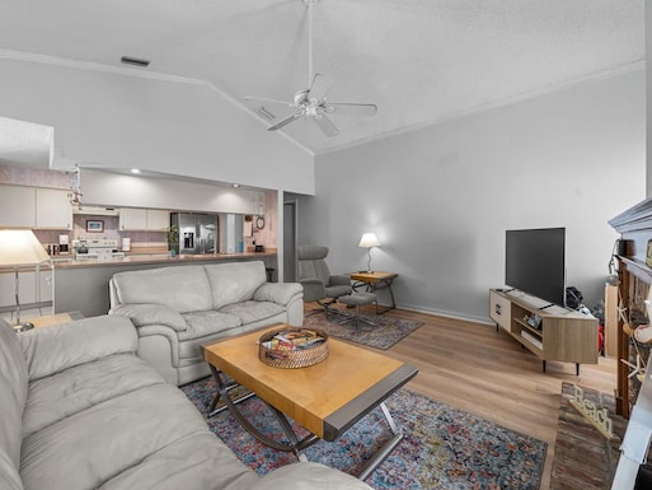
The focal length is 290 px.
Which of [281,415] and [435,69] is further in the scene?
[435,69]

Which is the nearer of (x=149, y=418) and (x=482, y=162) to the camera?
(x=149, y=418)

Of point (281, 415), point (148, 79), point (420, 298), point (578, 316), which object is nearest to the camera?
point (281, 415)

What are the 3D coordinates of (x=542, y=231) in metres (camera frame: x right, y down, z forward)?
(2.09, -0.14, 2.86)

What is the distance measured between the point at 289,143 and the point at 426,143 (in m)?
2.47

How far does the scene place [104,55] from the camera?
3.04 metres

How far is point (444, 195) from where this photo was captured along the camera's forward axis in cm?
424

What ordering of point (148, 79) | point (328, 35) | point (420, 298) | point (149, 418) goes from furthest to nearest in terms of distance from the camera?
point (420, 298)
point (148, 79)
point (328, 35)
point (149, 418)

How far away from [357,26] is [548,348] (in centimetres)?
338

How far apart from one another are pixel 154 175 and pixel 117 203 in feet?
1.97

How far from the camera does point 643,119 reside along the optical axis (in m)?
3.05

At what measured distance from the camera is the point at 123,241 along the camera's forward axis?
5.48 metres

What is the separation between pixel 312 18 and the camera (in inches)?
106

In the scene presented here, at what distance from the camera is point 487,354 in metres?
2.96

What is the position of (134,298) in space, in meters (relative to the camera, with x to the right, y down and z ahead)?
(-1.75, 0.49, 2.54)

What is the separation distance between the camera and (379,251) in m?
4.99

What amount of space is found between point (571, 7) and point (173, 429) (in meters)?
3.93

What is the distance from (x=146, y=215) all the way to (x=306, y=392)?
17.8 feet

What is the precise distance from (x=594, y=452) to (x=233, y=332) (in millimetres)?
2505

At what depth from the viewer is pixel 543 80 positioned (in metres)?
3.35

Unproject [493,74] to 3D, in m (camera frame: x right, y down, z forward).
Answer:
(1.88, -1.92, 3.28)

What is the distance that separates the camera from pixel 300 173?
5647mm
